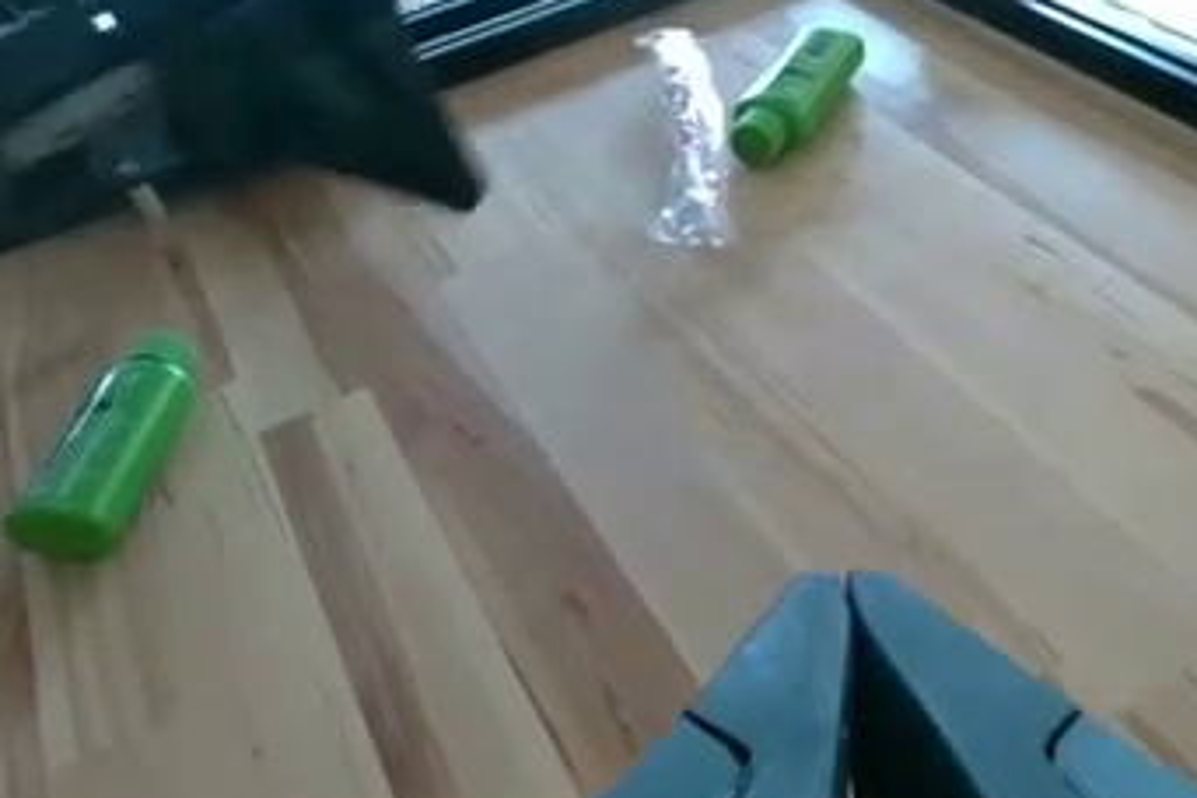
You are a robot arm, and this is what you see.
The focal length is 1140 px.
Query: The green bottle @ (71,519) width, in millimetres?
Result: roughly 38 millimetres
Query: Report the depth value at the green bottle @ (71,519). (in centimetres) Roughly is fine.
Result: It's about 38 centimetres away.
